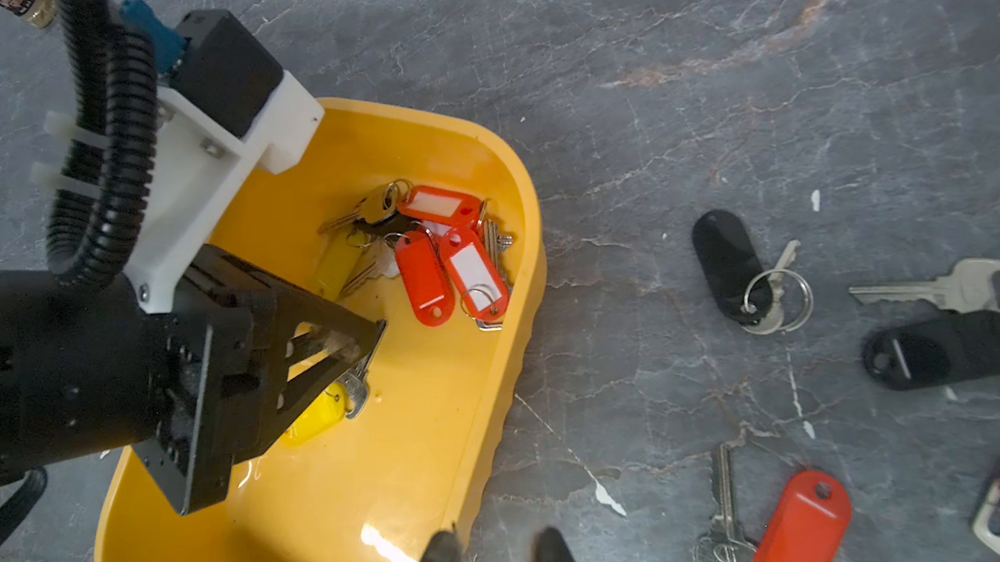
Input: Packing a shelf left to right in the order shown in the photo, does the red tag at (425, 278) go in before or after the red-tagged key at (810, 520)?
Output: before
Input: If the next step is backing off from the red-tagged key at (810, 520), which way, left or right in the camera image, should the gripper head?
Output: left
